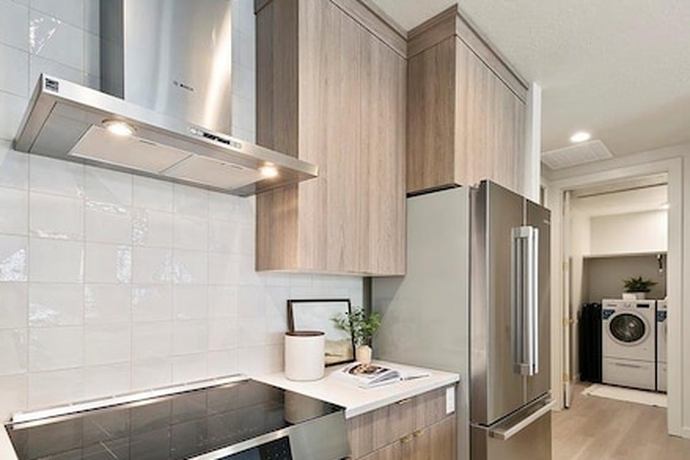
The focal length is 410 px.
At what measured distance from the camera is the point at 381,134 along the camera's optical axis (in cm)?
208

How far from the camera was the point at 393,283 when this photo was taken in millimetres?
2183

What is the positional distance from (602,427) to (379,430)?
3.35 metres

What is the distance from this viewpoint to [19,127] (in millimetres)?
1309

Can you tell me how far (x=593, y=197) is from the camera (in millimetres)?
5267

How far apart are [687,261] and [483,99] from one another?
9.16 ft

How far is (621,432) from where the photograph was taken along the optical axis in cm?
351

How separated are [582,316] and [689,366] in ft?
8.28

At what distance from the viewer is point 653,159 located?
3.87m

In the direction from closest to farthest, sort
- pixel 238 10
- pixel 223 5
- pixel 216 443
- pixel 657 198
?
1. pixel 216 443
2. pixel 223 5
3. pixel 238 10
4. pixel 657 198

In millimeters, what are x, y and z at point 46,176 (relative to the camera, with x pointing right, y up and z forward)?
(-959, 164, 1378)

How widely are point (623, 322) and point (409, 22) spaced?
515cm

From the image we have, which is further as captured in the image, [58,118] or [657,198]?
[657,198]

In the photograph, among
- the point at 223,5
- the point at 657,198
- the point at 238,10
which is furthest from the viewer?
the point at 657,198

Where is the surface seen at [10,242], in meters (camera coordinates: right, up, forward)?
(-1.02, -0.05, 1.29)

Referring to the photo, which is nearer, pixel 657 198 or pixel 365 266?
pixel 365 266

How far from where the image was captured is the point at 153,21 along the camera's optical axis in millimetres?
1426

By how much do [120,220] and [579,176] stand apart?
4306mm

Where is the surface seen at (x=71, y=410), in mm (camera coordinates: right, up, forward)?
(-873, -582, 1290)

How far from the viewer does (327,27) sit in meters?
1.87

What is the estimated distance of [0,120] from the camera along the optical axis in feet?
4.35

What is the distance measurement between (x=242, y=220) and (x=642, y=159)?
392 centimetres

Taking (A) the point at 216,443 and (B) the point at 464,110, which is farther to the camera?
(B) the point at 464,110
